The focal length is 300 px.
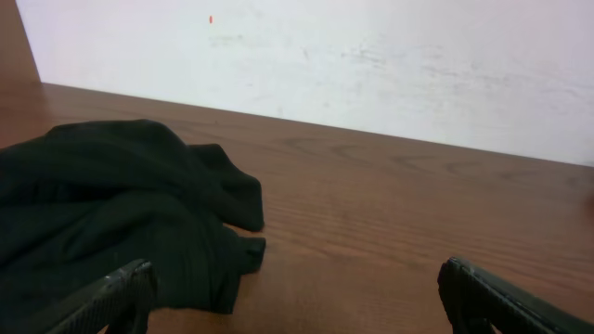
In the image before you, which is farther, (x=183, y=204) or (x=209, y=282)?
(x=183, y=204)

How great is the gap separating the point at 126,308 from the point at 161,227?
216mm

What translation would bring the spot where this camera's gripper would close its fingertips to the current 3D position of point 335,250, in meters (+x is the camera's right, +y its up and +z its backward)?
(0.041, -0.057, -0.236)

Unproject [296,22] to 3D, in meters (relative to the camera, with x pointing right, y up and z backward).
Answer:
(-0.005, 0.253, -0.524)

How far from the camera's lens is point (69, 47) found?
57.1cm

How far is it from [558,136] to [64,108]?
3.072 ft

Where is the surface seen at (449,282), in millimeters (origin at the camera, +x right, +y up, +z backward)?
(45, -34, -90)

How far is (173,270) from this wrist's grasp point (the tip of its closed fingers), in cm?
19.5

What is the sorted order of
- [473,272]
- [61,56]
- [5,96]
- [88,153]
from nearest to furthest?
1. [473,272]
2. [88,153]
3. [5,96]
4. [61,56]

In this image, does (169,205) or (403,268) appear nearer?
(169,205)

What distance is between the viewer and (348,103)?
0.59 metres

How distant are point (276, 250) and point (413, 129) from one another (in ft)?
1.40

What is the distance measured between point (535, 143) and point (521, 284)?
1.359ft

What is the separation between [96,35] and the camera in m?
0.56

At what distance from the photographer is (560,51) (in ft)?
1.71

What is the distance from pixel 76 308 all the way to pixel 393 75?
58.2 centimetres

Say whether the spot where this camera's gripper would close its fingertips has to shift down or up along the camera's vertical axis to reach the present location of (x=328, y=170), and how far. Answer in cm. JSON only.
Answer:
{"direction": "up", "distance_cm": 2.9}

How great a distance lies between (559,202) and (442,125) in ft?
0.75

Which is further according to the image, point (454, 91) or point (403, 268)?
point (454, 91)

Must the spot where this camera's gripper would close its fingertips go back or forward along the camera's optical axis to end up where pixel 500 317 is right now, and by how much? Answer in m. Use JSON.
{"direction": "back", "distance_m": 0.027}

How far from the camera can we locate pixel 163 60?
572 mm

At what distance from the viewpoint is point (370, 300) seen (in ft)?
0.93

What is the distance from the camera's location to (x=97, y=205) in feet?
0.92

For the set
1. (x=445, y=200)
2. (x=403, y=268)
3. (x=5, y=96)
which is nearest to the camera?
(x=403, y=268)

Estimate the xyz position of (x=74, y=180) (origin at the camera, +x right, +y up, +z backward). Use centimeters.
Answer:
(-20.3, -1.2, -27.0)

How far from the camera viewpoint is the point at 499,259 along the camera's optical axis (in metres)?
0.36

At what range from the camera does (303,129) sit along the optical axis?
586 mm
